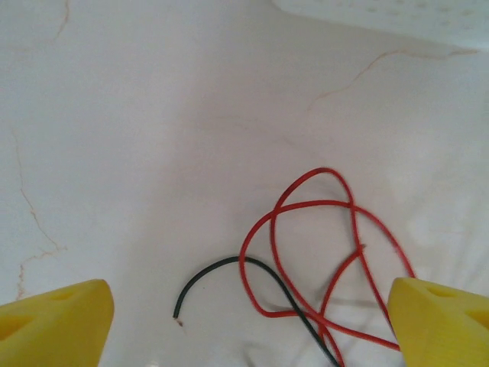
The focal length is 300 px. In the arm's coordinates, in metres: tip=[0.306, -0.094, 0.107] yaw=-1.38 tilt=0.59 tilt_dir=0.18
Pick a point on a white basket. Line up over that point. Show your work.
White basket: pixel (452, 22)
Going straight down, the gripper lands at: (249, 261)
Offset right in the picture ≈ 0.134 m
Offset up in the picture ≈ 0.149 m
Picture right, in the arm's axes = (cos(yaw), sin(yaw)) = (cos(-1.38), sin(-1.38)) = (0.190, -0.982)
Picture up, in the arm's axes = (-sin(yaw), cos(yaw)) = (0.982, 0.190)
Move = offset right · picture right + offset up · picture up = 0.134 · (0.190, -0.982) + 0.149 · (0.982, 0.190) = (0.172, -0.103) m
Target = tip + move = (0.306, -0.094) + (0.172, -0.103) = (0.478, -0.197) m
Length of the move = √(0.172² + (-0.103)²) = 0.200 m
Lined up before the move (within 0.02 m)? 0.200 ≥ 0.02, so no
